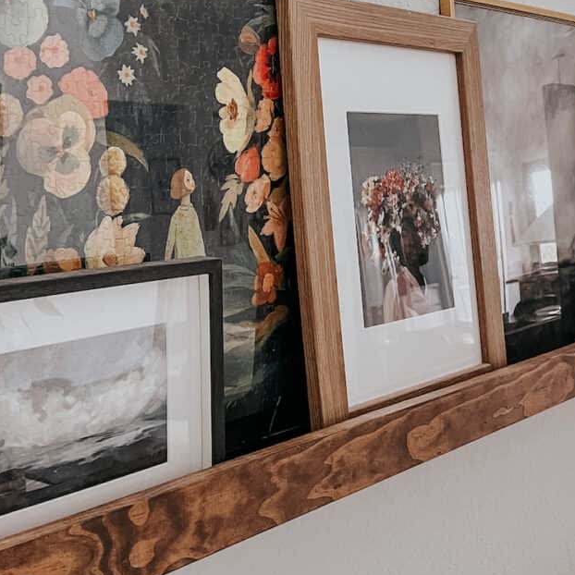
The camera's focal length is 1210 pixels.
How far off is the large black picture frame near (18, 293) from whoever took this picture? [cm] A rough figure will do.
=> The range from the camera to the large black picture frame near (18, 293) is 87 centimeters.
Depth-wise, the light oak wood frame near (317, 189) or the black and white landscape print near (77, 416): which comes first?
=> Of the light oak wood frame near (317, 189) and the black and white landscape print near (77, 416), the shallower in depth is the black and white landscape print.
Looking at this photo, what's the depth of the spot at (305, 272)? [cm] A rough figure will do.
=> The depth of the spot at (305, 272) is 109 centimeters.
Depth check: which is nearer the camera, the spot at (17, 563) or the spot at (420, 434)?
=> Comparing how far the spot at (17, 563) and the spot at (420, 434) are from the camera, the nearer is the spot at (17, 563).
Using depth, how far is the spot at (17, 563) from the black and white landscape print near (77, 416)? [cm] A rough figure will do.
=> A straight line from the spot at (17, 563) to the black and white landscape print near (77, 416) would be 12 centimeters long.
What's the camera's distance to the spot at (79, 569)? [cm] A rough figure will do.
=> From the viewpoint of this photo, the spot at (79, 569) is 87 centimeters away.
